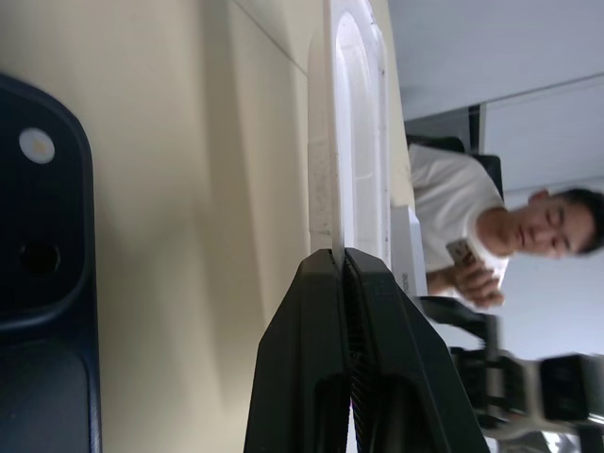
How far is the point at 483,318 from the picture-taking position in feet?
0.949

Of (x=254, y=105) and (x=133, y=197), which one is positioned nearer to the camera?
(x=133, y=197)

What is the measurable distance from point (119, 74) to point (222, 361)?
0.312ft

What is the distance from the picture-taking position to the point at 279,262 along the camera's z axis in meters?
0.173

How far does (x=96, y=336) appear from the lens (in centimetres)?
8.3

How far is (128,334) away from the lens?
93 millimetres

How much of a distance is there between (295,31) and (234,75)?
9.5cm

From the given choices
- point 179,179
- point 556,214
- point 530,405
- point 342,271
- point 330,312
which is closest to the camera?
point 330,312

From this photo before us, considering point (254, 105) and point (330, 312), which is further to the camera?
point (254, 105)

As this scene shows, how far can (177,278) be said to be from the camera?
113mm

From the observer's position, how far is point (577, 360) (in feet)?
0.782

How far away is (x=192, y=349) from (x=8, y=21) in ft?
0.307

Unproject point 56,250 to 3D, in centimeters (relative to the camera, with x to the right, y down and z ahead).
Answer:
(-5.2, 0.5, 7.7)

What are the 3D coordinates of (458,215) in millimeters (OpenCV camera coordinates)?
(404, -35, 957)

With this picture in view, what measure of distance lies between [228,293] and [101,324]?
52 mm

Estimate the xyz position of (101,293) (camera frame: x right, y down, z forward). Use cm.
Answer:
(-4.9, 1.6, 8.9)

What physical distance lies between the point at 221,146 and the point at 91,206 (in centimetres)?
6.6

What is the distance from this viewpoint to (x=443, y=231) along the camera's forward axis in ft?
3.173

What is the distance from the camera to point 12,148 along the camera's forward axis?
7.0cm

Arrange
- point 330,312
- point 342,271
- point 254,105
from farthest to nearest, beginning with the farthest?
1. point 254,105
2. point 342,271
3. point 330,312

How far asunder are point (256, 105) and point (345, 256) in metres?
0.107

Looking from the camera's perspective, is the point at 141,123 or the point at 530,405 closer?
the point at 141,123

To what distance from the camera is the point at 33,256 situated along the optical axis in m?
0.073
